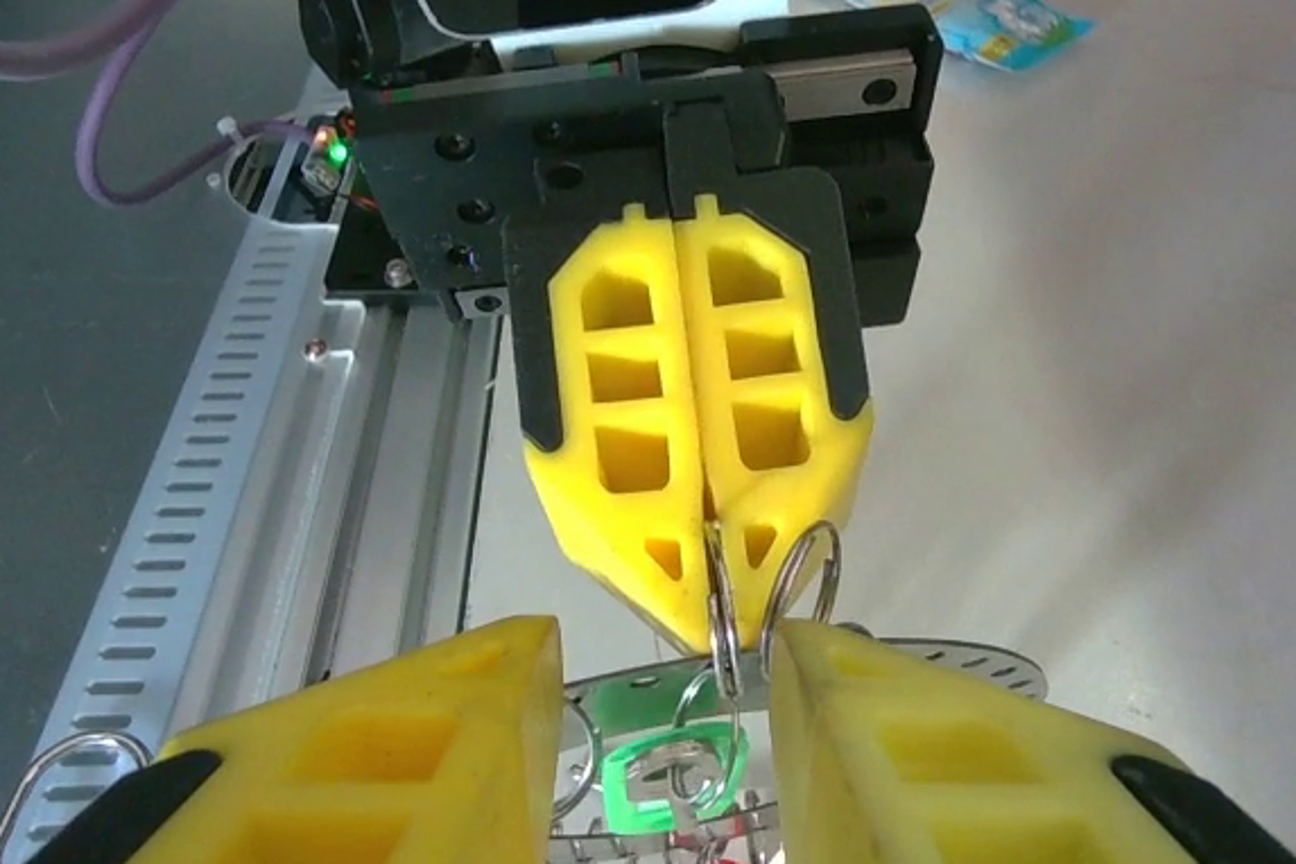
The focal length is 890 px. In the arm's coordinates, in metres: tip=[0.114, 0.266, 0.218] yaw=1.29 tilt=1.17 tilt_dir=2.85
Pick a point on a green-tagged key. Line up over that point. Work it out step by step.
Green-tagged key: pixel (668, 783)
Spot straight below the gripper: (660, 768)
Offset right in the image ≈ 0.001 m
Offset up in the image ≈ -0.001 m
Image right, in the arm's axes = (cos(yaw), sin(yaw)) = (cos(1.29), sin(1.29)) = (0.277, 0.961)
Image up, in the arm's axes = (-sin(yaw), cos(yaw)) = (-0.961, 0.277)
Move = offset right × image right + offset up × image up = 0.001 × (0.277, 0.961) + (-0.001) × (-0.961, 0.277) = (0.001, 0.001) m
New position = tip + move = (0.114, 0.266) + (0.001, 0.001) = (0.115, 0.267) m
Distance to move = √(0.001² + 0.001²) = 0.001 m
Lined up already (within 0.02 m)? 0.001 < 0.02, so yes
